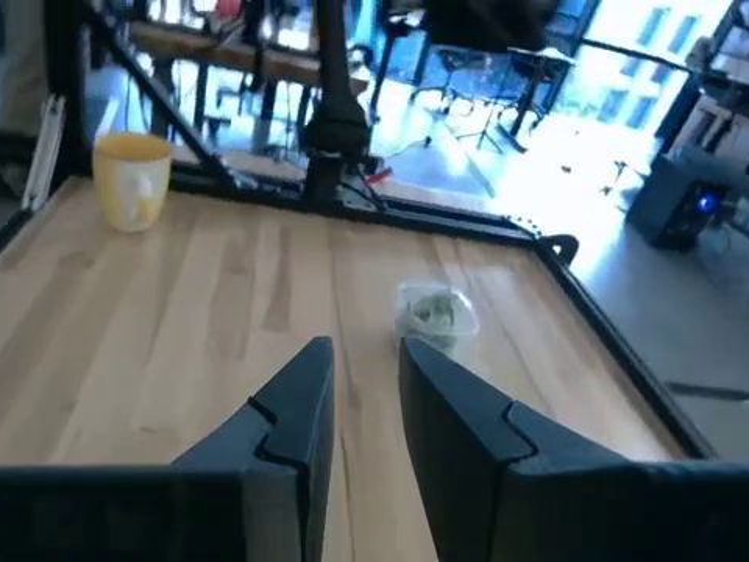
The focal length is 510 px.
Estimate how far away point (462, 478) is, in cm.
7.5
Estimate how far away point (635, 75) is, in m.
4.064
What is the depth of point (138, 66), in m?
0.669
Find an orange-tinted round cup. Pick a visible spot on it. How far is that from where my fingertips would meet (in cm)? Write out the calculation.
Where the fingertips would meet: pixel (379, 365), depth ≈ 10.9 cm
Orange-tinted round cup: pixel (133, 177), depth ≈ 57.1 cm
Ahead = object depth - fingertip depth = 57.1 - 10.9 = 46.2 cm
Right of the fingertips ≈ -23.1 cm
Down from the fingertips ≈ -13.2 cm
Distance = √(ahead² + right² + down²) = √(46.2² + (-23.1)² + (-13.2)²) = 53.3 cm
